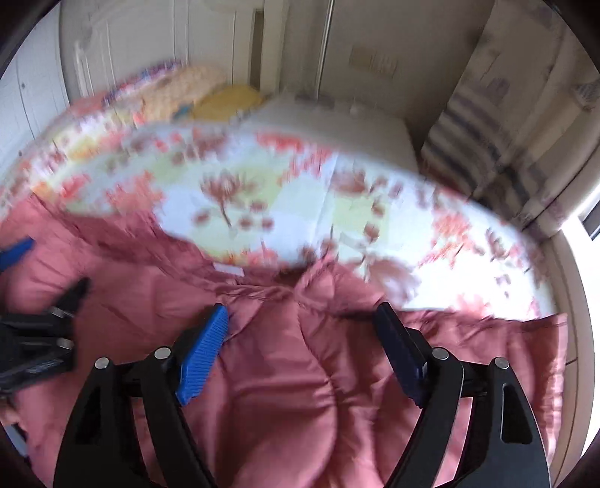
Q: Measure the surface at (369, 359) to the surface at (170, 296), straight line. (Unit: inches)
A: 5 in
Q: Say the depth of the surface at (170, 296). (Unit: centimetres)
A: 12 cm
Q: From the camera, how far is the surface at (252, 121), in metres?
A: 0.60 m
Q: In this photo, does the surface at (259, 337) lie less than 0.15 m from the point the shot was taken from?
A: yes
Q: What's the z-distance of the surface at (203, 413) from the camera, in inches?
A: 3 in
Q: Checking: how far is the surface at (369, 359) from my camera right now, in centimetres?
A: 12 cm
